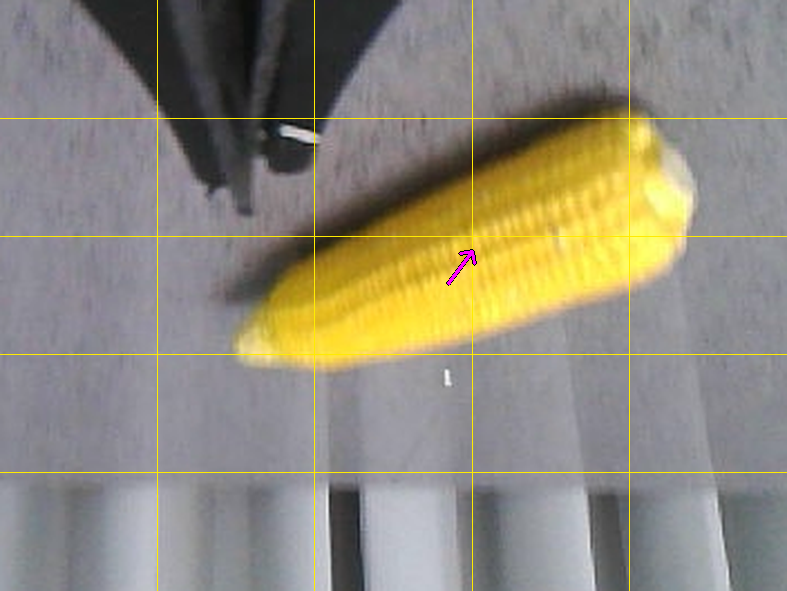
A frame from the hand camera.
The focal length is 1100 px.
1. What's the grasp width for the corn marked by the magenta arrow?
Approximately 5.1 cm.
